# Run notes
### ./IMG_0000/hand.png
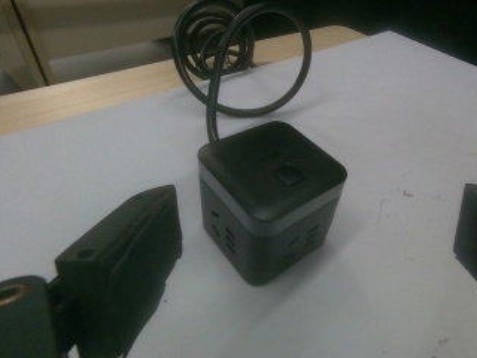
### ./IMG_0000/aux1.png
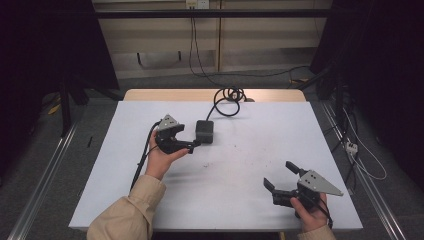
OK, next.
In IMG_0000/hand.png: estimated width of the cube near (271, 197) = 7.9 centimetres
